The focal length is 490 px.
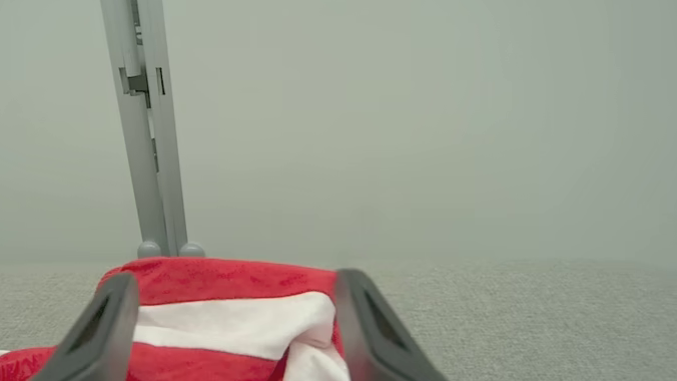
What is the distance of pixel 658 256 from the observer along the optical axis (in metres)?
0.808

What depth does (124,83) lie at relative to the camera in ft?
2.132

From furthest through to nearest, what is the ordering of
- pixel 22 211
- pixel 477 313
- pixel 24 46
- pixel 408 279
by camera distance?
pixel 22 211 > pixel 24 46 > pixel 408 279 > pixel 477 313

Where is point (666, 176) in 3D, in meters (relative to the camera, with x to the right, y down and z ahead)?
(0.425, -0.013, 0.766)

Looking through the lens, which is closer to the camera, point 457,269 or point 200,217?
point 457,269

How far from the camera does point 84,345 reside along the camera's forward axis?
78 millimetres

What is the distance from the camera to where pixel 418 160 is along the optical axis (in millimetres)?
718

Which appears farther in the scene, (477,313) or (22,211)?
(22,211)

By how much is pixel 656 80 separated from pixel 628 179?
0.421 feet

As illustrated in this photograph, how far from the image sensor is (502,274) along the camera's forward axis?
0.443 metres

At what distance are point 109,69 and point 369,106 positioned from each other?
0.350m

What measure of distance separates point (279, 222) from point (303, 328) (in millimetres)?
521

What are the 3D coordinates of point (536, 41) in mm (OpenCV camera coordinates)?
(230, -174, 681)

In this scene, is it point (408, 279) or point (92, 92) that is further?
point (92, 92)

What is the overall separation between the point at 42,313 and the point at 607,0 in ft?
2.292

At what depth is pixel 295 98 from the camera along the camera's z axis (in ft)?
2.201

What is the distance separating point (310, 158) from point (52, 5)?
1.306 feet

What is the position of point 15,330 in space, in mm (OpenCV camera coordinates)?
(-229, 99, 308)

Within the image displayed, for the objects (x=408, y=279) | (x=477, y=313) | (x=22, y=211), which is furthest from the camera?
(x=22, y=211)

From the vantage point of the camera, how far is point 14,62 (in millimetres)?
621

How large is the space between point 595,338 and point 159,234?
0.577m

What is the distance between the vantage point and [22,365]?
223 mm

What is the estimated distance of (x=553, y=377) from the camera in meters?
0.314
